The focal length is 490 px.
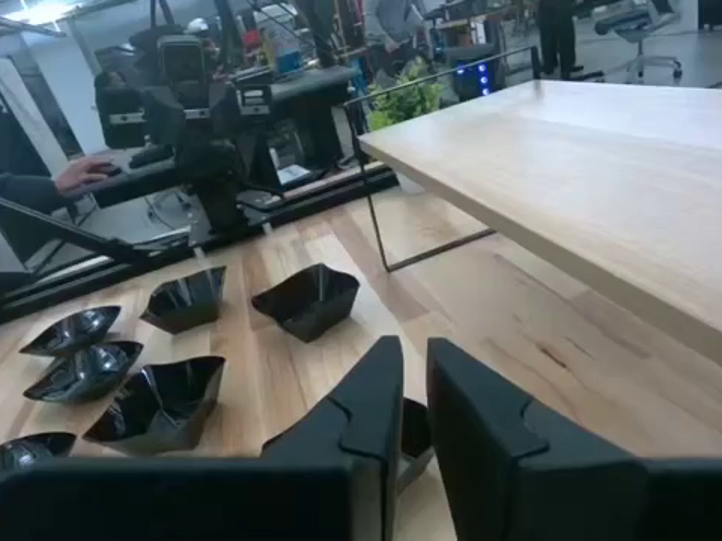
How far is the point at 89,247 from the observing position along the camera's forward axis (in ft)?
2.400

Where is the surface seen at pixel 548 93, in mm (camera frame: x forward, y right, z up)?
(420, 162, 152)

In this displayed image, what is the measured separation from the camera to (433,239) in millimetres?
575

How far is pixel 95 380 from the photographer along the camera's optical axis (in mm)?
466

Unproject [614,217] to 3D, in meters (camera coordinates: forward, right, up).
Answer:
(0.199, 0.104, 0.022)

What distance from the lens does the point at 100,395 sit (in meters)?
0.467

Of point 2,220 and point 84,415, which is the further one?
point 2,220

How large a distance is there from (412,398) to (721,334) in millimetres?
234

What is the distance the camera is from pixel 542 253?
0.643ft

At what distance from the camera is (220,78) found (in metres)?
0.600

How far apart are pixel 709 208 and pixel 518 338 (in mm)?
207

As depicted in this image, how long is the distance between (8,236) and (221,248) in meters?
0.341

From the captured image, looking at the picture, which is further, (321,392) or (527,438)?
(321,392)

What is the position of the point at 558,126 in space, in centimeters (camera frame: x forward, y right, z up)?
(32.4, 13.2, 9.6)

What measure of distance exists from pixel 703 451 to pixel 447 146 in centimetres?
24.3

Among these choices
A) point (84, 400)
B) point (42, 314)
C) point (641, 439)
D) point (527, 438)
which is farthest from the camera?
point (42, 314)

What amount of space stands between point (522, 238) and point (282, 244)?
20.08 inches

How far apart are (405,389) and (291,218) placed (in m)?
0.473

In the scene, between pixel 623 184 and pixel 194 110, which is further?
pixel 194 110

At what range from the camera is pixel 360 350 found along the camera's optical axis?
422 millimetres

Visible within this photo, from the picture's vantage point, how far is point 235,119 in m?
0.583

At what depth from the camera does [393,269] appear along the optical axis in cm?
53.5

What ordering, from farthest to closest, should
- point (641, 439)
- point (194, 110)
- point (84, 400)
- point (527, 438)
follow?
point (194, 110), point (84, 400), point (641, 439), point (527, 438)
